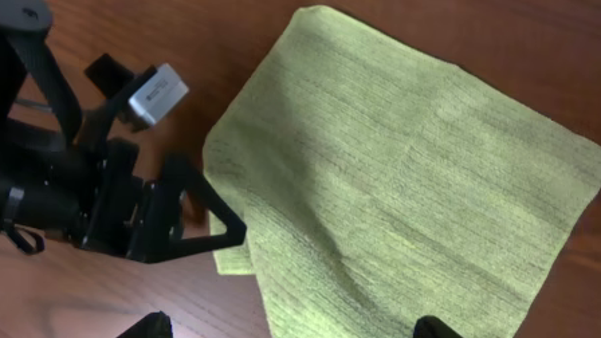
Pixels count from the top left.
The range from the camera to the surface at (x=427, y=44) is 403 mm.
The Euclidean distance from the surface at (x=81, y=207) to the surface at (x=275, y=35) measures 250 mm.
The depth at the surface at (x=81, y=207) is 253 mm.
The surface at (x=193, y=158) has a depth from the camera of 405 mm.
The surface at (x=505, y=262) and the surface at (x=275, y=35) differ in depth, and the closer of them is the surface at (x=505, y=262).
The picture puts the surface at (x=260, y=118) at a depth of 405 mm.
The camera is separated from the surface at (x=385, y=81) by 400 mm.
